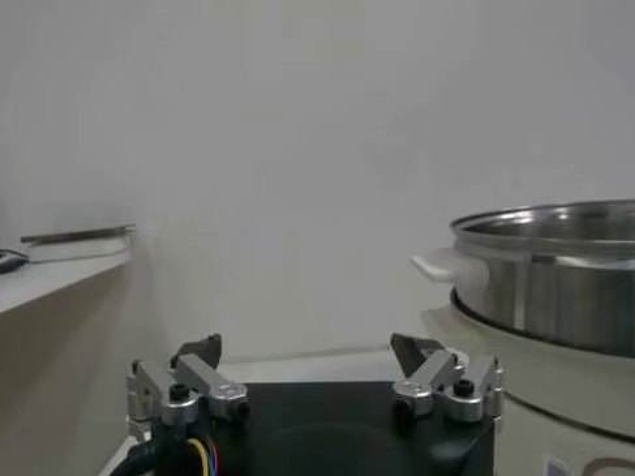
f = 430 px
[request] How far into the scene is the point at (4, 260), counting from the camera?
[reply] 551 mm
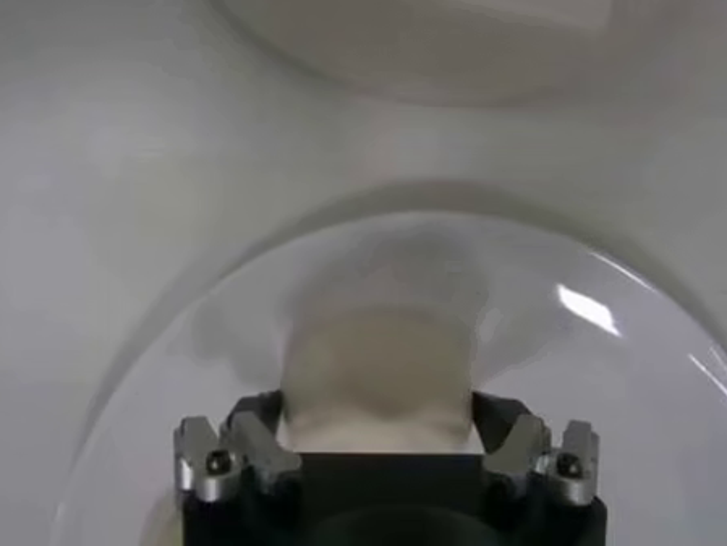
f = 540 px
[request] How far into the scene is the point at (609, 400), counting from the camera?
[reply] 246 mm
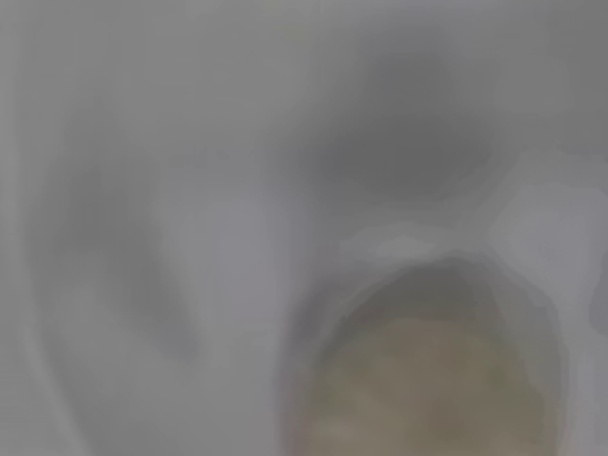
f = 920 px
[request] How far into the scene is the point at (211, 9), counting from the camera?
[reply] 286 mm
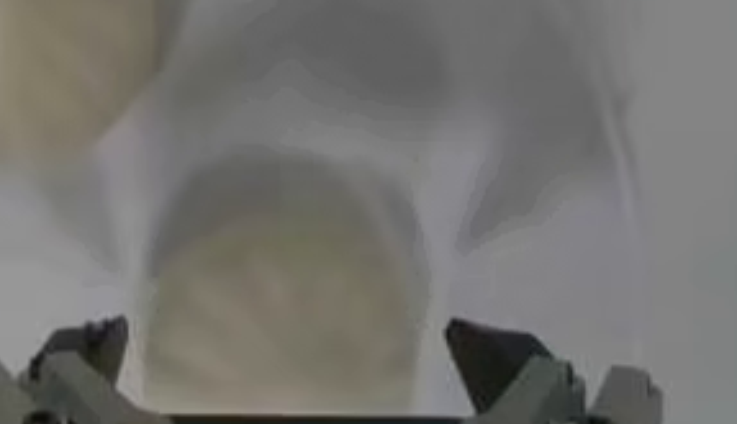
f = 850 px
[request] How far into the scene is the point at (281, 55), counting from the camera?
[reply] 250 mm
